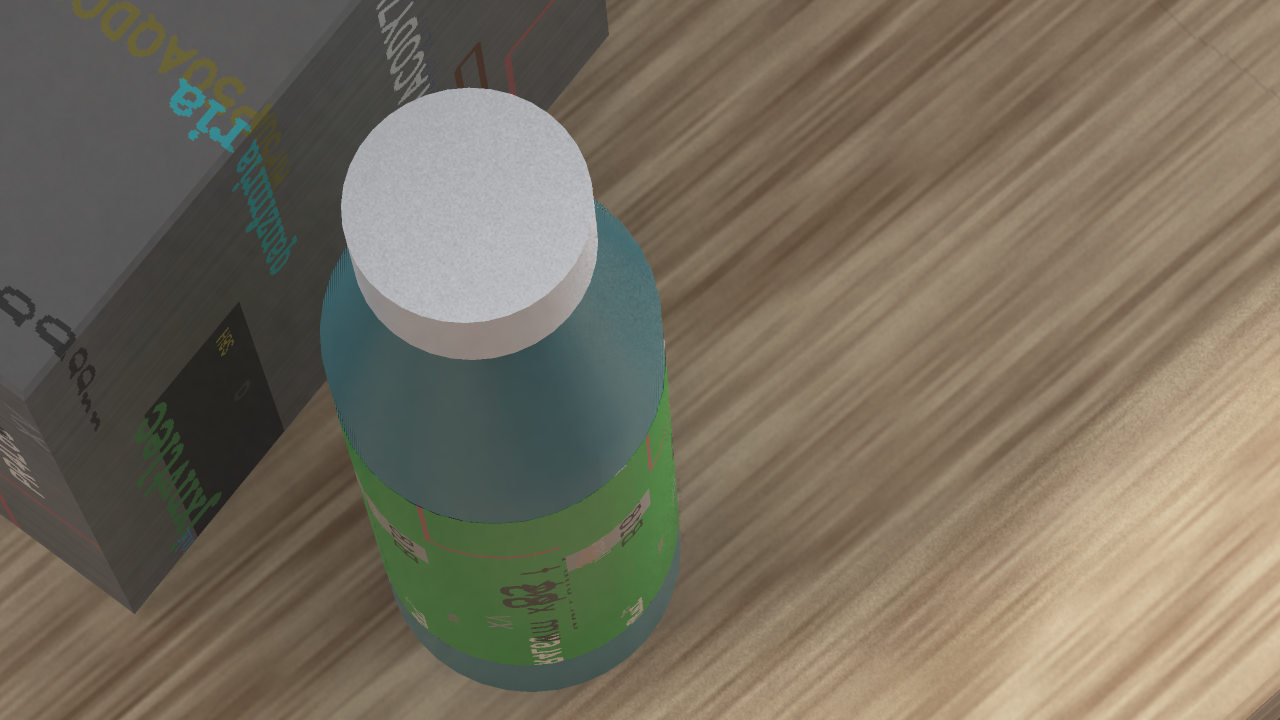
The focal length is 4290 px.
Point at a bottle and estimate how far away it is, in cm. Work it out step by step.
Location: (503, 393)
Edge pixels: (344, 434), (664, 343)
Apparent span = √((664 - 344)² + (434 - 343)²) = 333 px
Real span ≈ 4.3 cm
Distance = focal length × real span / apparent span = 4290 × 4.3 / 333 = 55.4 cm
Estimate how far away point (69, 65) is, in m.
0.562
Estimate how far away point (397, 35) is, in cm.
58.5
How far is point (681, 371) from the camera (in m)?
0.650
